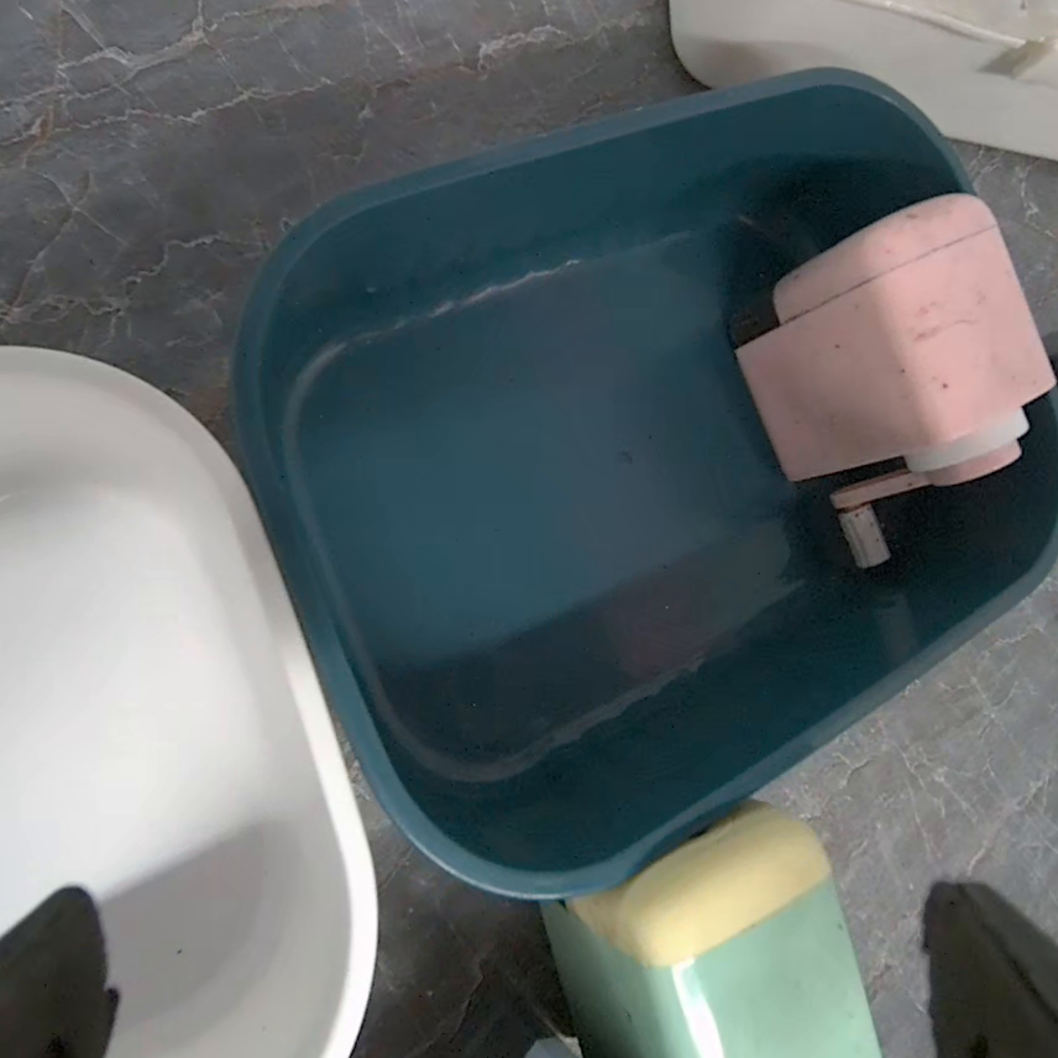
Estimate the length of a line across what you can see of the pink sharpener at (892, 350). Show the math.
Actual size ≈ 7.7 cm
Edge pixels: (833, 248), (968, 480)
Apparent size = √((968 − 833)² + (480 − 248)²) = 268 px
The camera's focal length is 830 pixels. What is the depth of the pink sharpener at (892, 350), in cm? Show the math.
Distance from the camera = focal length × actual size / apparent size = 830 × 7.7 / 268 = 23.8 cm
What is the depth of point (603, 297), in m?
0.288
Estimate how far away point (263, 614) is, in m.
0.175
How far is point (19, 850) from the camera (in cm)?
20.5
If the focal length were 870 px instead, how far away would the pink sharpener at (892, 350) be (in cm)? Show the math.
Distance from the camera = focal length × actual size / apparent size = 870 × 7.7 / 268 = 25.0 cm
